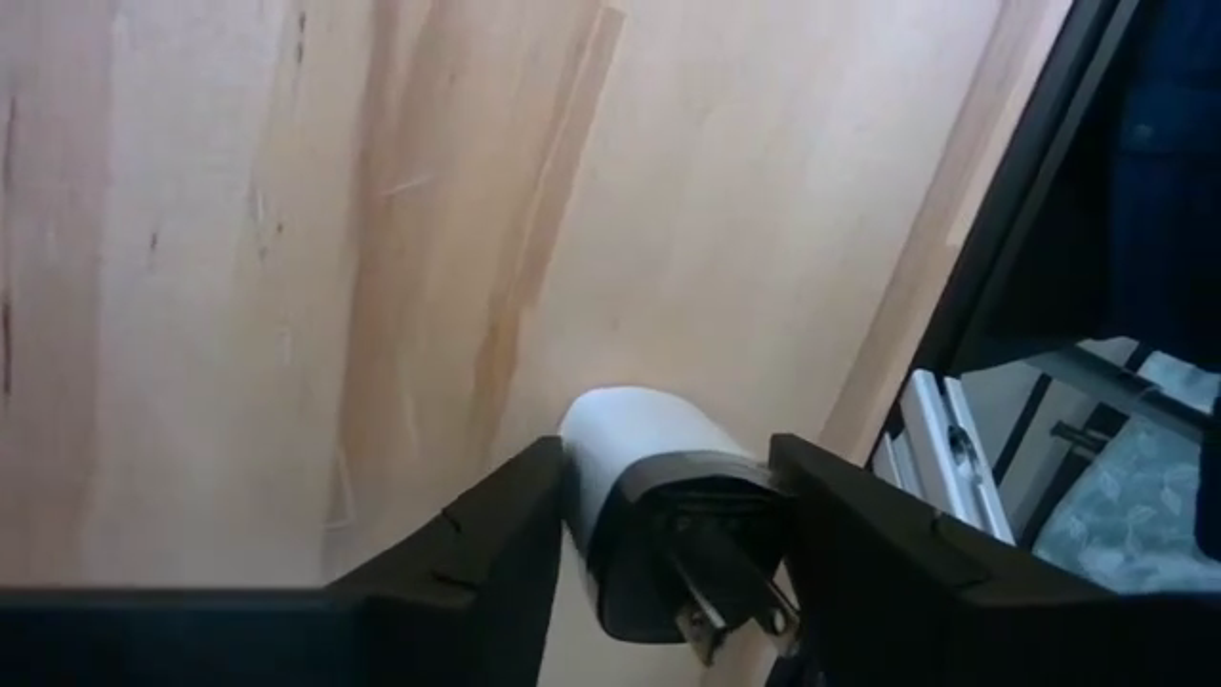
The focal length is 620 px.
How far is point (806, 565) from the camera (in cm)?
9.0
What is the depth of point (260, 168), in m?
0.08
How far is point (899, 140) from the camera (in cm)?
12.4
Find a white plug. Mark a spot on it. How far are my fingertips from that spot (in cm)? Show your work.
Where the fingertips would meet: pixel (672, 457), depth: about 11.0 cm
White plug: pixel (657, 506), depth: about 8.7 cm
Ahead = object depth - fingertip depth = 8.7 - 11.0 = -2.3 cm
Right of the fingertips: about -0.4 cm
Down from the fingertips: about 0.3 cm
Straight-line distance = sqrt(ahead^2 + right^2 + down^2) = sqrt((-2.3)^2 + (-0.4)^2 + 0.3^2) = 2.4 cm
